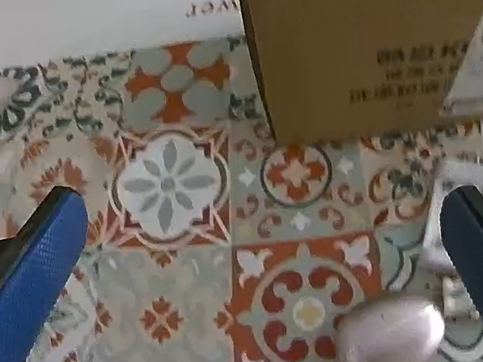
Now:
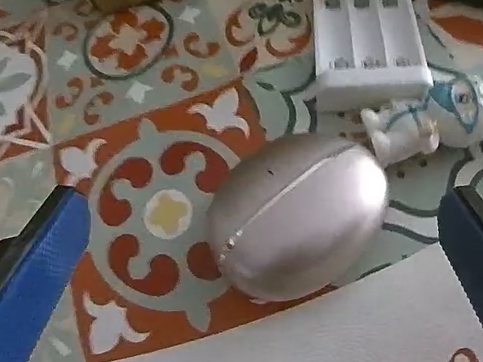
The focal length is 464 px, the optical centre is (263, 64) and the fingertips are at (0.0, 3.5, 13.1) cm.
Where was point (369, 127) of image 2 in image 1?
[444, 290]
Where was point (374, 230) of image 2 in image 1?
[431, 352]
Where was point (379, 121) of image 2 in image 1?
[452, 289]
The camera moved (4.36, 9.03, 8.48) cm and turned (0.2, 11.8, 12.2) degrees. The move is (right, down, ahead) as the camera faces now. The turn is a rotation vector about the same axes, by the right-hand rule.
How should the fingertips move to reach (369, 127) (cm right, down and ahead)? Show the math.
Match in image 1: (444, 290)
Lens distortion: too large to triangulate
Depth ≈ 16.7 cm
Right of the camera = (x - centre x) · depth / focal length = (369 - 263) · 16.7 / 464 = 3.8 cm
Down from the camera = (y - centre y) · depth / focal length = (127 - 64) · 16.7 / 464 = 2.3 cm
From the fingertips = (right, down, depth) - fingertips = (3.8, 2.3, 16.7) - (0.0, 3.5, 13.1) = (3.8, -1.2, 3.6) cm
Between the fingers? no
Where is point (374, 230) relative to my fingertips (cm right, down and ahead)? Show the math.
Match in image 1: (431, 352)
Lens distortion: too large to triangulate
Depth ≈ 13.5 cm
Right of the camera ≈ 3.5 cm
Down from the camera ≈ 5.2 cm
From the fingertips = (right, down, depth) - fingertips = (3.5, 5.2, 13.5) - (0.0, 3.5, 13.1) = (3.5, 1.7, 0.4) cm
Between the fingers? maybe
